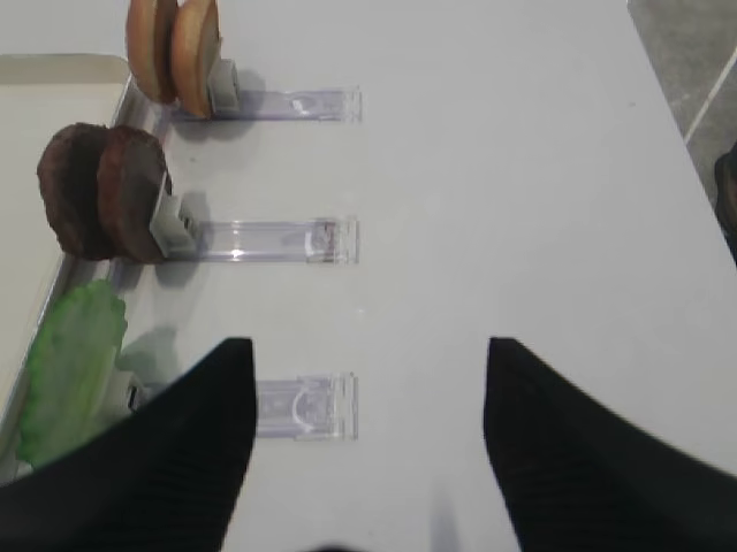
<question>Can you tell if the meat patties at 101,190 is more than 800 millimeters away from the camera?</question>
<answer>No</answer>
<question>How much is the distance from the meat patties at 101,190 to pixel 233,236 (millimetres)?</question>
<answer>Approx. 108 millimeters</answer>
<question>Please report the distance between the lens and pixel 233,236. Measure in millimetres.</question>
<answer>Approx. 424 millimeters</answer>
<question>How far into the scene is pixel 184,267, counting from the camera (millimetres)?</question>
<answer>Approx. 409 millimeters</answer>
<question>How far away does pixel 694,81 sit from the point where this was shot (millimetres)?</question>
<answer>Approx. 1787 millimeters</answer>
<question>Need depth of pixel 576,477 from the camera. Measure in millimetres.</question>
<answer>Approx. 76 millimeters</answer>
